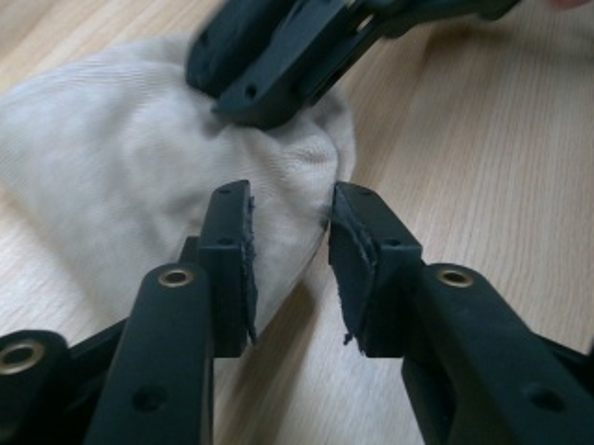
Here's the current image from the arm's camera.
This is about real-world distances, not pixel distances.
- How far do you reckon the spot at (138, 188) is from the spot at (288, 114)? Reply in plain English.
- distance from the spot at (138, 188) to the spot at (288, 114) is roughly 4.0 cm
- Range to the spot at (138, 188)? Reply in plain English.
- Along the camera's viewing axis, the spot at (138, 188) is 9.1 cm out.
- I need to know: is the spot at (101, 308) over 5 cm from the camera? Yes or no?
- yes
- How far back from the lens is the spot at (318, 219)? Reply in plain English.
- From the viewpoint of this photo, the spot at (318, 219) is 9.8 cm away.
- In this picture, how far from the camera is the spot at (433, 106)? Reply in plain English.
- Measured from the camera, the spot at (433, 106) is 16.8 cm away.
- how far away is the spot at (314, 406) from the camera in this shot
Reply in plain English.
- The spot at (314, 406) appears at a camera distance of 10.4 cm.
